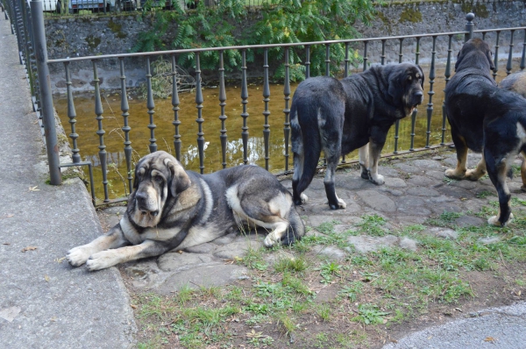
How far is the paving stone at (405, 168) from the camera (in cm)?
707.8
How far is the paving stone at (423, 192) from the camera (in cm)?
628.3
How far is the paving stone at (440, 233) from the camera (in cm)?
517.2
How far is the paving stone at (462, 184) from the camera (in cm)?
651.2
